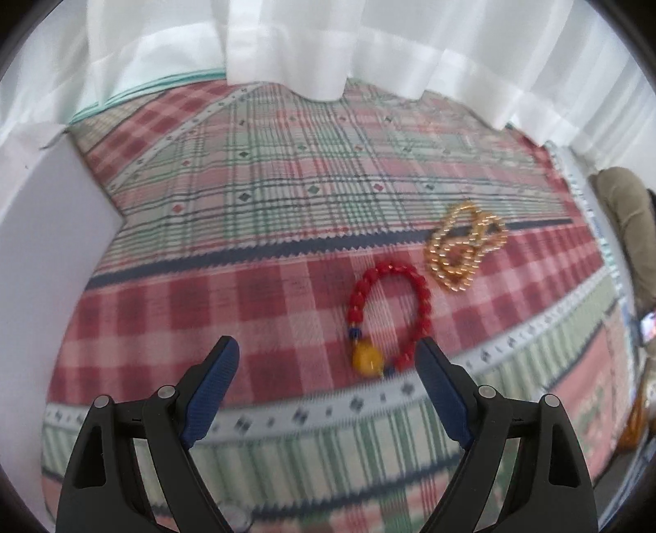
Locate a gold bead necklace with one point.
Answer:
[465,246]

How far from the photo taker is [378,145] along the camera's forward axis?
21.7 centimetres

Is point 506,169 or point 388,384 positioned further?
point 506,169

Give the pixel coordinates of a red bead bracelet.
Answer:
[390,316]

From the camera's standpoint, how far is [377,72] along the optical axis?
0.25 metres

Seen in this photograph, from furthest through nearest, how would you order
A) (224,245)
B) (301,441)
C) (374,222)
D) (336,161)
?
(336,161), (374,222), (224,245), (301,441)

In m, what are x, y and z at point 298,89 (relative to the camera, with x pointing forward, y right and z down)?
(0.232, -0.031, -0.208)

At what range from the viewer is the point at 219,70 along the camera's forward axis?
240 mm

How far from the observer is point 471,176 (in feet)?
0.74

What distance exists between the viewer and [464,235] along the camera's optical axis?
18.5 centimetres

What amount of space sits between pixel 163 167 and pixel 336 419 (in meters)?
0.23

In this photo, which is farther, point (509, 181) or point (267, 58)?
point (509, 181)

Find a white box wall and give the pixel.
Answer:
(45,230)

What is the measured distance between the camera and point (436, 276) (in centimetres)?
16.7

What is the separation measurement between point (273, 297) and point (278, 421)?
72 millimetres

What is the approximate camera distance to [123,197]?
15.7 cm

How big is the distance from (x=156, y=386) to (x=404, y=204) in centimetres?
21.7

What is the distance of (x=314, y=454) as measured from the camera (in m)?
0.11

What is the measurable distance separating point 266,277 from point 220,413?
3.36 inches

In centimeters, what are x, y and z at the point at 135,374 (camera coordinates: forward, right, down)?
(11.2, -11.6, 6.3)
